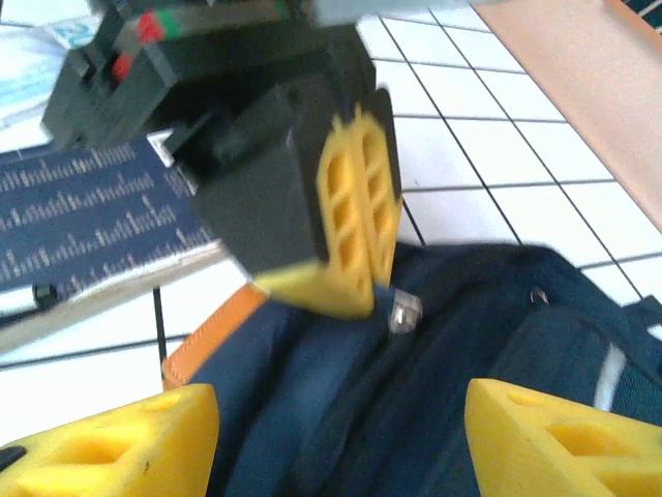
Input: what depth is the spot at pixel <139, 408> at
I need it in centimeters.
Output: 7.7 centimeters.
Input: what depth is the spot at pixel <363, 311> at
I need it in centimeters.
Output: 14.0 centimeters.
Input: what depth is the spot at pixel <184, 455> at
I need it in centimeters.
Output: 7.5 centimeters.
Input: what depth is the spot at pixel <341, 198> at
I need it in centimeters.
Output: 12.0 centimeters.
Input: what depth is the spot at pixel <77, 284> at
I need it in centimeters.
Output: 22.4 centimeters.
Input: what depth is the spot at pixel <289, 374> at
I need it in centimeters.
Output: 15.1 centimeters.
